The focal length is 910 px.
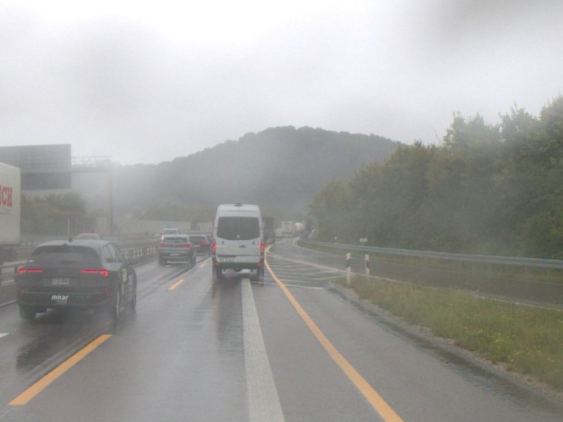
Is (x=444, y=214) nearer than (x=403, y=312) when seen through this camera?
No

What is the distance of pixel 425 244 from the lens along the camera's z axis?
61605 mm

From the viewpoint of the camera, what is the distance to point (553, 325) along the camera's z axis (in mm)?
15312

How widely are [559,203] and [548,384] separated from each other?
115 feet

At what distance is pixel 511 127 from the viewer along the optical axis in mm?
50375

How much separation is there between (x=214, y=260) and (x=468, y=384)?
23933 millimetres

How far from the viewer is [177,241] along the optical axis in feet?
149

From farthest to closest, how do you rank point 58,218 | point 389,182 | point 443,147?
point 389,182
point 443,147
point 58,218

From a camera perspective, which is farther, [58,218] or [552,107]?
[552,107]

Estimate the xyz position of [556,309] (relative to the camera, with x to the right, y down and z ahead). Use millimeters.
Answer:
(5612, 1918, 18703)

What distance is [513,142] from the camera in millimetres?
48007

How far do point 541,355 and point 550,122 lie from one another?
37.0 metres

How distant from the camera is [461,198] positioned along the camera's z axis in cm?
5525

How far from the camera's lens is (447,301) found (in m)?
20.2

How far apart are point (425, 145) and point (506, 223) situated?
20183 mm

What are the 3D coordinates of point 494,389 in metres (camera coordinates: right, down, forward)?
(2.14, 1.72, 9.21)

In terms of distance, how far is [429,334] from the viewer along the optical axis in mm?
14908

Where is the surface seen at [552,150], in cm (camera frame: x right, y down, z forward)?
(1342, -286, 4569)

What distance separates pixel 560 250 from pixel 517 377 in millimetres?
31983

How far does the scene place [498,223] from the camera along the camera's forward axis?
52104 millimetres

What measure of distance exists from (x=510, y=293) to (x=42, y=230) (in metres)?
11.8

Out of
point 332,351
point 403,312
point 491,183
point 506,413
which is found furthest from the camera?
point 491,183

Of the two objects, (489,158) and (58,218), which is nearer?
(58,218)
